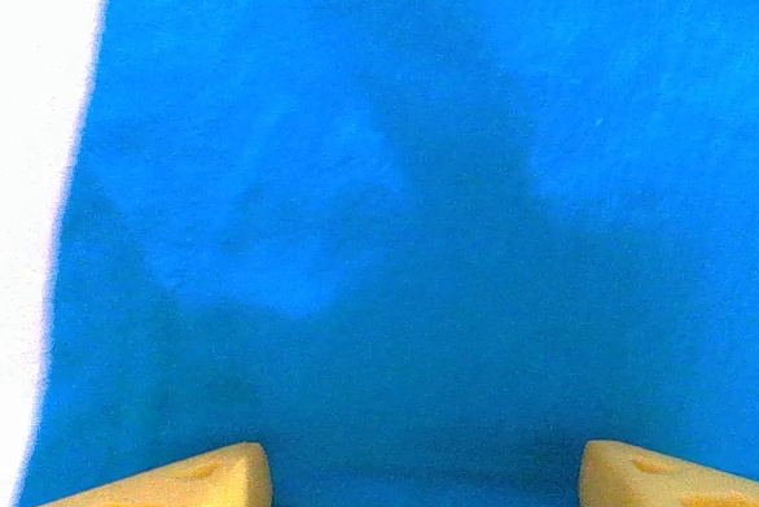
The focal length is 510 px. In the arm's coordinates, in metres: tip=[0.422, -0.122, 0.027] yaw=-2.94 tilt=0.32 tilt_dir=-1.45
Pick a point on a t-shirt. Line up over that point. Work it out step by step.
T-shirt: at (453, 164)
Going straight down, the gripper lands at: (423, 468)
Gap right in the image: about 0.006 m
Gap up in the image: about 0.055 m
Image right, in the arm's axes = (cos(yaw), sin(yaw)) = (cos(-2.94), sin(-2.94)) = (-0.980, -0.200)
Image up, in the arm's axes = (-sin(yaw), cos(yaw)) = (0.200, -0.980)
Move = gap right * image right + gap up * image up = 0.006 * (-0.980, -0.200) + 0.055 * (0.200, -0.980) = (0.005, -0.055) m
Target = tip + move = (0.422, -0.122) + (0.005, -0.055) = (0.427, -0.177) m
Length of the move = sqrt(0.005^2 + (-0.055)^2) = 0.055 m
Lined up to begin with (within 0.02 m)? 0.055 >= 0.02, so no
